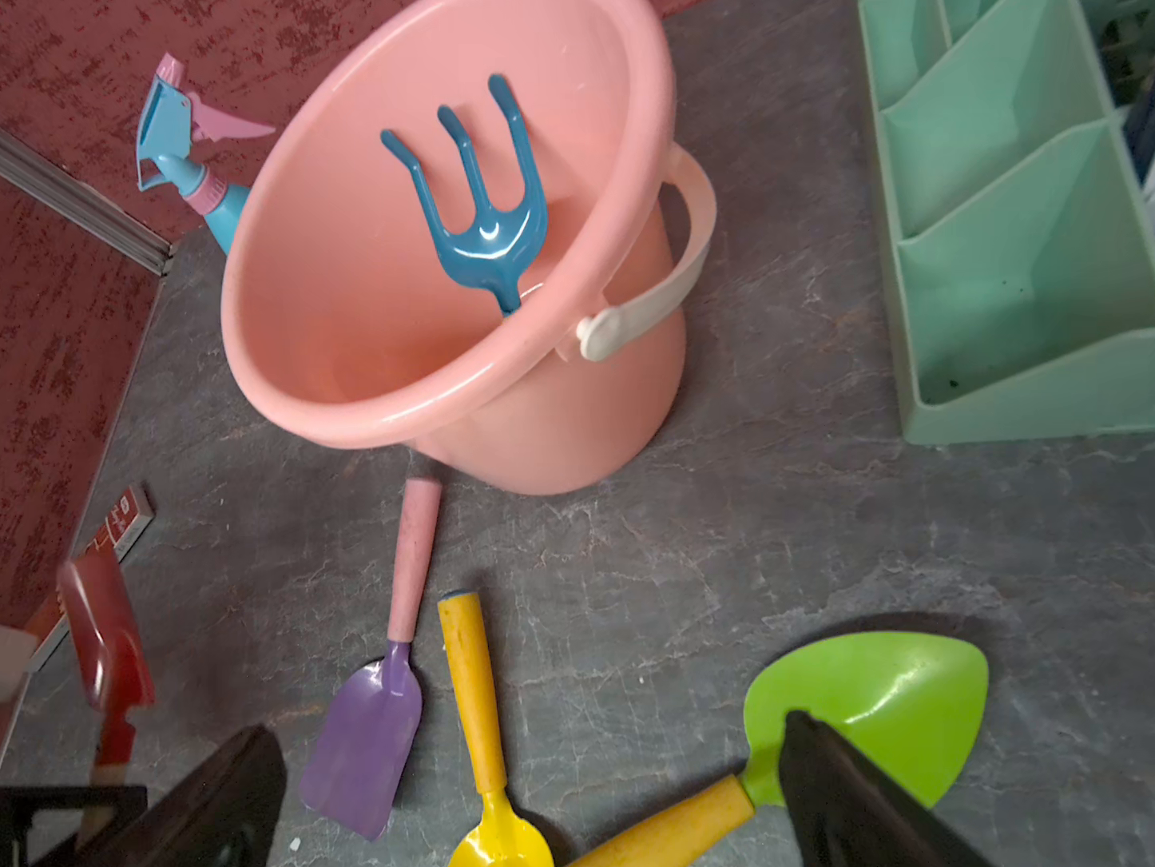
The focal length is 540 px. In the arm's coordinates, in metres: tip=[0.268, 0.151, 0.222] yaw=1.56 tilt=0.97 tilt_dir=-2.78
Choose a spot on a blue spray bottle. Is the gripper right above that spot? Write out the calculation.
Blue spray bottle: pixel (180, 122)
Going straight down, the gripper lands at: (726, 727)
Error right in the picture ≈ -0.277 m
Error up in the picture ≈ 0.343 m
Picture right, in the arm's axes = (cos(yaw), sin(yaw)) = (cos(1.56), sin(1.56)) = (0.011, 1.000)
Picture up, in the arm's axes = (-sin(yaw), cos(yaw)) = (-1.000, 0.011)
Move = error right * picture right + error up * picture up = -0.277 * (0.011, 1.000) + 0.343 * (-1.000, 0.011) = (-0.346, -0.273) m
Goal = tip + move = (0.268, 0.151) + (-0.346, -0.273) = (-0.078, -0.122) m
Length of the move = sqrt((-0.346)^2 + (-0.273)^2) = 0.441 m
Lined up (within 0.02 m)? 0.441 >= 0.02, so no
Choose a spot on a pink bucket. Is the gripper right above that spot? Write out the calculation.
Pink bucket: pixel (579, 388)
Going straight down, the gripper lands at: (726, 727)
Error right in the picture ≈ -0.025 m
Error up in the picture ≈ 0.125 m
Picture right, in the arm's axes = (cos(yaw), sin(yaw)) = (cos(1.56), sin(1.56)) = (0.011, 1.000)
Picture up, in the arm's axes = (-sin(yaw), cos(yaw)) = (-1.000, 0.011)
Move = error right * picture right + error up * picture up = -0.025 * (0.011, 1.000) + 0.125 * (-1.000, 0.011) = (-0.125, -0.024) m
Goal = tip + move = (0.268, 0.151) + (-0.125, -0.024) = (0.143, 0.127) m
Length of the move = sqrt((-0.125)^2 + (-0.024)^2) = 0.127 m
Lined up (within 0.02 m)? 0.127 >= 0.02, so no
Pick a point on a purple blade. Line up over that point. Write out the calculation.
Purple blade: pixel (351, 777)
Going straight down, the gripper lands at: (726, 727)
Error right in the picture ≈ -0.224 m
Error up in the picture ≈ -0.030 m
Picture right, in the arm's axes = (cos(yaw), sin(yaw)) = (cos(1.56), sin(1.56)) = (0.011, 1.000)
Picture up, in the arm's axes = (-sin(yaw), cos(yaw)) = (-1.000, 0.011)
Move = error right * picture right + error up * picture up = -0.224 * (0.011, 1.000) + (-0.030) * (-1.000, 0.011) = (0.028, -0.224) m
Goal = tip + move = (0.268, 0.151) + (0.028, -0.224) = (0.296, -0.073) m
Length of the move = sqrt(0.028^2 + (-0.224)^2) = 0.226 m
Lined up before moving (within 0.02 m)? 0.226 >= 0.02, so no
